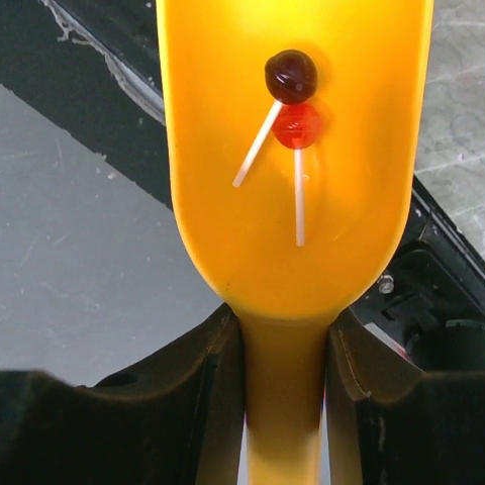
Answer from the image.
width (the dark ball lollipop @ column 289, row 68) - 12 mm.
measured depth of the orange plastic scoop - 109 mm.
